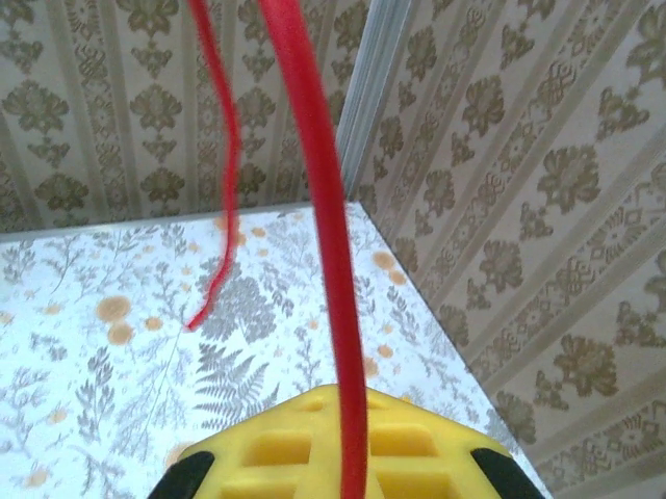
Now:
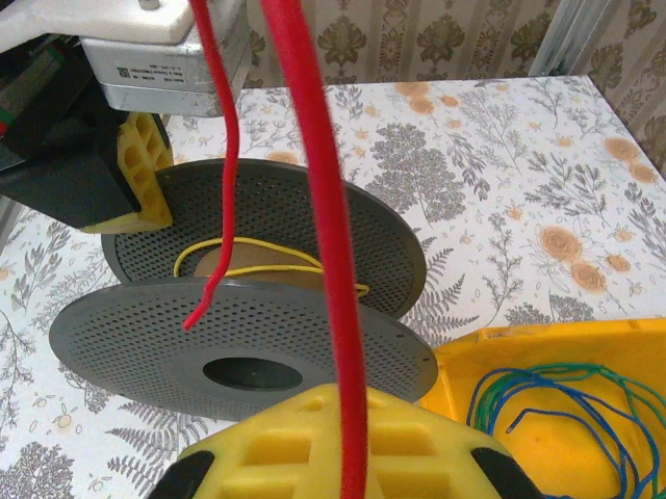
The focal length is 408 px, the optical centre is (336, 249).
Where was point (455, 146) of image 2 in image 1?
[265, 272]
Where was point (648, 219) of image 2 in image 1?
[402, 313]
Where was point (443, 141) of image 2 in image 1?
[256, 269]
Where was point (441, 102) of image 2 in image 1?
[252, 234]
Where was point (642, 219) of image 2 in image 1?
[399, 314]
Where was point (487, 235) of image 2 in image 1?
[294, 346]
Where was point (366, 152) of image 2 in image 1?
[192, 287]
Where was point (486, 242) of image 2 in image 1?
[293, 352]
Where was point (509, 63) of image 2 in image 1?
[304, 192]
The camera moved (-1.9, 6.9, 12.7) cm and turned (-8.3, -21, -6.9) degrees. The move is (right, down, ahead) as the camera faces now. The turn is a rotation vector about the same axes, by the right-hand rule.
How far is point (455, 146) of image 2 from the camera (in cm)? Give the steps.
Match in image 1: (265, 272)
Lens distortion: small
With the camera's turn undone = (265, 272) rotated by (8.3, 21, 6.9) degrees = (418, 213)
Parallax in y = 213 - 146 = 67 px
Pixels from centre = 213 - 249 = -36 px
Depth = (focal length * move down - pixels from centre * move ahead) / parallax = (408 * 6.9 - (-36) * 12.7) / 67 = (2815.2 - (-457.2)) / 67 = 3272.4 / 67 = 48.8 cm
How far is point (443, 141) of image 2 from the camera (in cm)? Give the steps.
Match in image 1: (256, 269)
Lens distortion: small
With the camera's turn undone = (256, 269) rotated by (8.3, 21, 6.9) degrees = (409, 209)
Parallax in y = 209 - 141 = 68 px
Pixels from centre = 209 - 249 = -40 px
Depth = (focal length * move down - pixels from centre * move ahead) / parallax = (408 * 6.9 - (-40) * 12.7) / 68 = (2815.2 - (-508)) / 68 = 3323.2 / 68 = 48.9 cm
